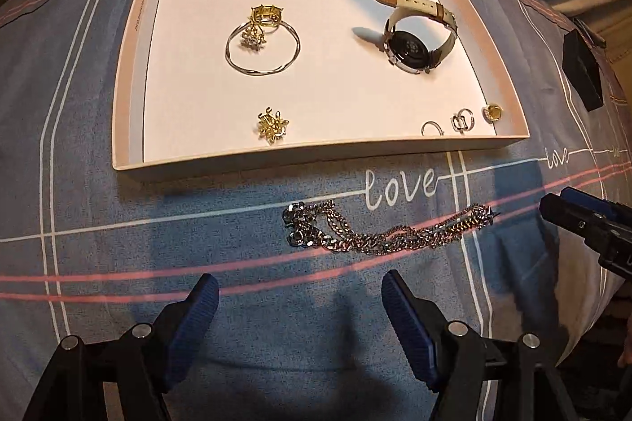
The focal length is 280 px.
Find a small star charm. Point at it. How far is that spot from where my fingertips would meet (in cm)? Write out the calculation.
Where the fingertips would meet: at (300, 274), depth ~ 13.1 cm
Small star charm: at (272, 126), depth ~ 15.9 cm
Ahead = object depth - fingertip depth = 15.9 - 13.1 = 2.8 cm
Right of the fingertips ~ -1.7 cm
Down from the fingertips ~ -8.0 cm
Distance = sqrt(ahead**2 + right**2 + down**2) = sqrt(2.8**2 + (-1.7)**2 + (-8.0)**2) = 8.6 cm
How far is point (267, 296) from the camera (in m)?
0.148
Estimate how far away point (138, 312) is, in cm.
13.3
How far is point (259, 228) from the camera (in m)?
0.153
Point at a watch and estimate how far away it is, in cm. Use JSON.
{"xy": [406, 51], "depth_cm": 17.9}
